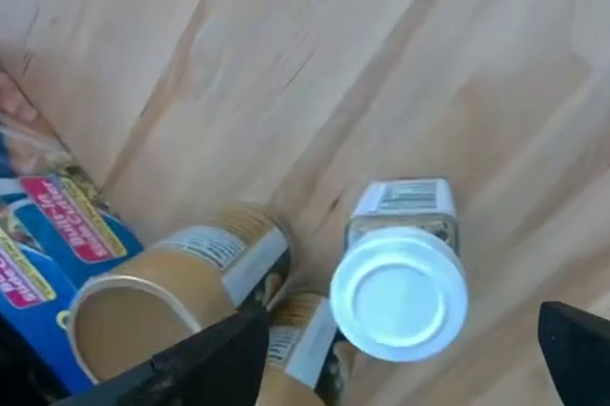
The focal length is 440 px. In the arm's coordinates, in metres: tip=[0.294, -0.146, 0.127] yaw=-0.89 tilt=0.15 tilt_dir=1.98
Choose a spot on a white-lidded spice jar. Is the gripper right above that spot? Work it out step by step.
White-lidded spice jar: at (398, 282)
Going straight down, the gripper lands at: (404, 279)
Error right in the picture: about -0.001 m
Error up in the picture: about -0.002 m
Picture right, in the arm's axes = (cos(yaw), sin(yaw)) = (cos(-0.89), sin(-0.89)) = (0.629, -0.777)
Picture up, in the arm's axes = (-sin(yaw), cos(yaw)) = (0.777, 0.629)
Move = error right * picture right + error up * picture up = -0.001 * (0.629, -0.777) + (-0.002) * (0.777, 0.629) = (-0.002, 0.000) m
New position = tip + move = (0.294, -0.146) + (-0.002, 0.000) = (0.292, -0.146) m
Distance to move = sqrt((-0.002)^2 + 0.000^2) = 0.002 m
Lined up (within 0.02 m)? 0.002 < 0.02, so yes
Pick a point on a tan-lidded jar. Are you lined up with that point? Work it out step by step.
Tan-lidded jar: at (213, 269)
Going straight down, the gripper lands at: (404, 279)
Error right in the picture: about -0.076 m
Error up in the picture: about -0.012 m, after correcting for the viewing angle (in raw pixels, the point is above the landing spot)
Picture right, in the arm's axes = (cos(yaw), sin(yaw)) = (cos(-0.89), sin(-0.89)) = (0.629, -0.777)
Picture up, in the arm's axes = (-sin(yaw), cos(yaw)) = (0.777, 0.629)
Move = error right * picture right + error up * picture up = -0.076 * (0.629, -0.777) + (-0.012) * (0.777, 0.629) = (-0.057, 0.052) m
New position = tip + move = (0.294, -0.146) + (-0.057, 0.052) = (0.237, -0.094) m
Distance to move = sqrt((-0.057)^2 + 0.052^2) = 0.077 m
Lined up (within 0.02 m)? 0.077 >= 0.02, so no
